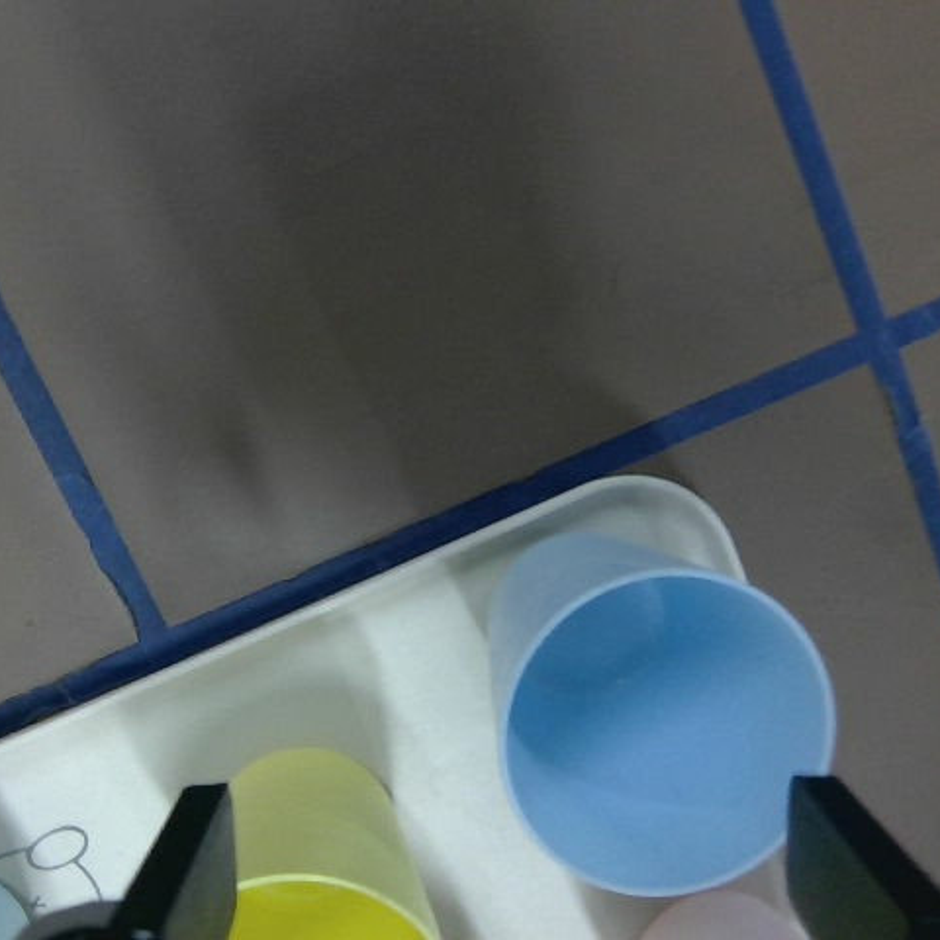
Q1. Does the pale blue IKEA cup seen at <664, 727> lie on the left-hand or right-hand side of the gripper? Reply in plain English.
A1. To reach the pale blue IKEA cup seen at <664, 727>, the hand has to go right.

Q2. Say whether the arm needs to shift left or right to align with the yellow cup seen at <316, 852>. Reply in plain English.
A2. To center on the yellow cup seen at <316, 852>, the arm must translate left.

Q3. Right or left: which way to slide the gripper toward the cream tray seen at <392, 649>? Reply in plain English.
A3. With the gripper as reference, the cream tray seen at <392, 649> sits to the left.

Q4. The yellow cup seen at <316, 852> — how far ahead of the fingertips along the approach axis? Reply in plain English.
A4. In the gripper's forward direction, the gap from the tips to the yellow cup seen at <316, 852> measures 4.1 centimetres.

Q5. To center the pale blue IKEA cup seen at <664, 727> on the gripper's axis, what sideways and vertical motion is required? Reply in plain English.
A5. The sideways and vertical offset from the gripper's axis to the pale blue IKEA cup seen at <664, 727> is 5.1 centimetres right and 2.1 centimetres down.

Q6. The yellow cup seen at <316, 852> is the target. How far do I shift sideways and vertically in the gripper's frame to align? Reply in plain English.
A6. To center the yellow cup seen at <316, 852> on the tool axis, the gripper moves 3.9 centimetres left and 3.2 centimetres down.

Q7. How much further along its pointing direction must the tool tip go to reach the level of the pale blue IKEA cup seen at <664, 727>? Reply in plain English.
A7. Along the gripper's pointing direction, the pale blue IKEA cup seen at <664, 727> lies ahead of the fingertips by 8.6 centimetres.

